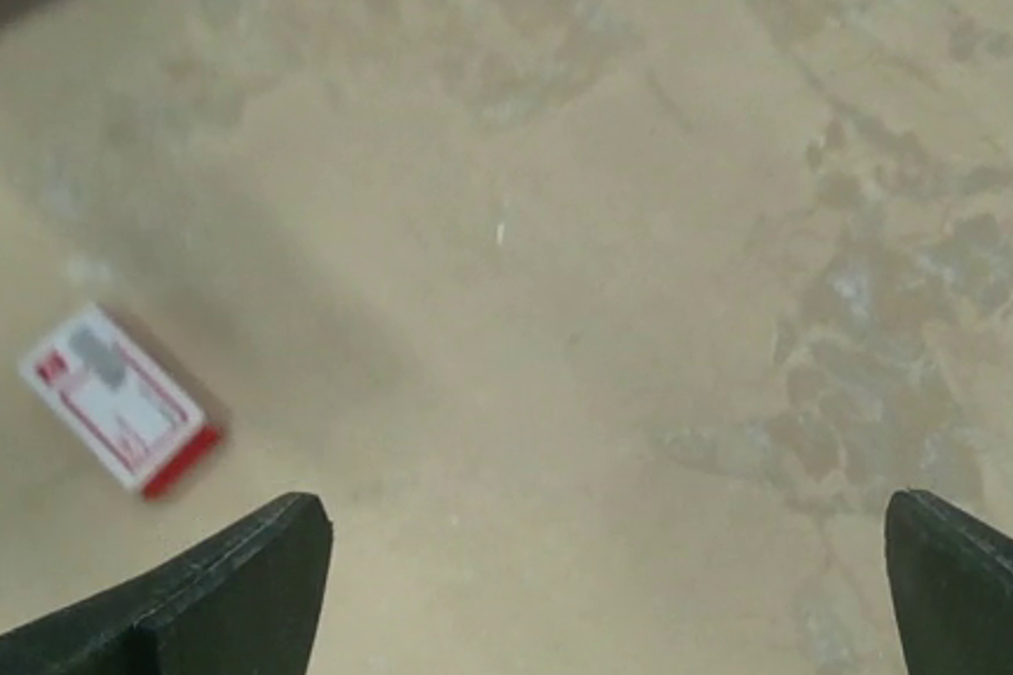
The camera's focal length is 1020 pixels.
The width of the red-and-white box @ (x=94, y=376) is 37 mm.
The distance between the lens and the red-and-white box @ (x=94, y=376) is 364 mm.
